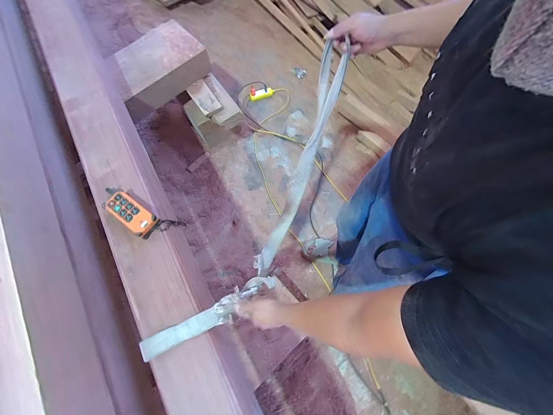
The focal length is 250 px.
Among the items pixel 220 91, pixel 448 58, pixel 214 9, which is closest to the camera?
pixel 448 58

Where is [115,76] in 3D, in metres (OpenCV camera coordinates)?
(-0.743, -0.606, 1.156)

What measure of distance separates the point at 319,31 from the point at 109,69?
64.08 inches

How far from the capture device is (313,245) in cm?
141.2

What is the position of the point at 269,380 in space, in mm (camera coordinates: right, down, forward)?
(-36, 827, 1198)

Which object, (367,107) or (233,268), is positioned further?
(367,107)

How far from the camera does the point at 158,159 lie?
1.609m

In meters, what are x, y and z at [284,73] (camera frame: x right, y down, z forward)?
(0.061, -1.032, 1.931)

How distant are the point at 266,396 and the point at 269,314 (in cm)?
86.4

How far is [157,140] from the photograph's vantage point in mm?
1664

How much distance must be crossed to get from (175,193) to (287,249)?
0.767 meters

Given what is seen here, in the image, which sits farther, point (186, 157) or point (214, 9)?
point (214, 9)

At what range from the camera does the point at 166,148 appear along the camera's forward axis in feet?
5.393

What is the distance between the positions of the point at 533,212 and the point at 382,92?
181.7 centimetres

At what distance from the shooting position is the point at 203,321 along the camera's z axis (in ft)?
2.172

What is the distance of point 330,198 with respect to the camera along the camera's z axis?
1.517 meters

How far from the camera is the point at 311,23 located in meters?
2.048

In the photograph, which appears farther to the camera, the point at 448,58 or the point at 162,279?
the point at 162,279

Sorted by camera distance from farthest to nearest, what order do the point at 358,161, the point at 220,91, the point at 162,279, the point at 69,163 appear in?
1. the point at 358,161
2. the point at 220,91
3. the point at 69,163
4. the point at 162,279

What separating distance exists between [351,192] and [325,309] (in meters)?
1.161

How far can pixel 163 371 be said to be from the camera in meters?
0.712

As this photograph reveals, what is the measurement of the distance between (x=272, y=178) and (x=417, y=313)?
4.525 ft

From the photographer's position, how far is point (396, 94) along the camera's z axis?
5.559 ft
